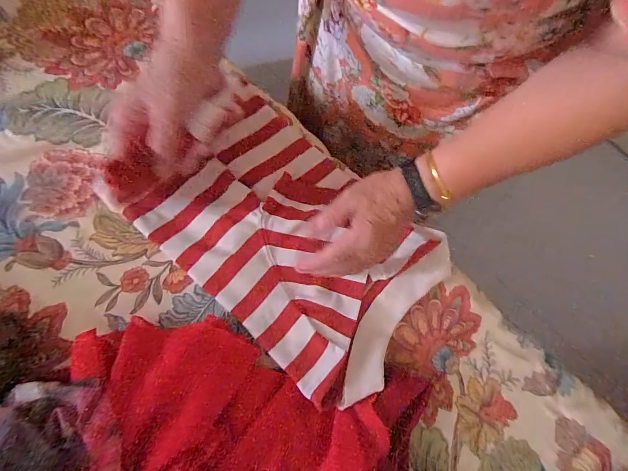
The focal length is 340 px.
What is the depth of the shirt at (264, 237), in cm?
41.3
